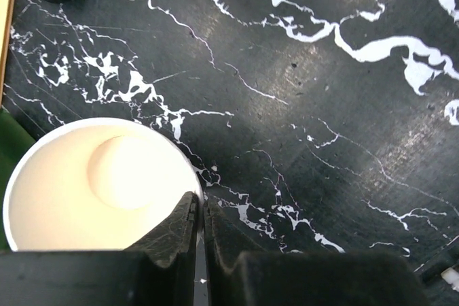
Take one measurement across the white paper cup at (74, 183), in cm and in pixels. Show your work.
Physical size ~ 9.0 cm
Edge pixels: (8, 185), (198, 182)
Size in the image = sqrt((198 - 8)**2 + (185 - 182)**2) = 190 px
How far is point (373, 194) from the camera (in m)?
0.187
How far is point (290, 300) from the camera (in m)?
0.030
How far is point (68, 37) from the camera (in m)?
0.264
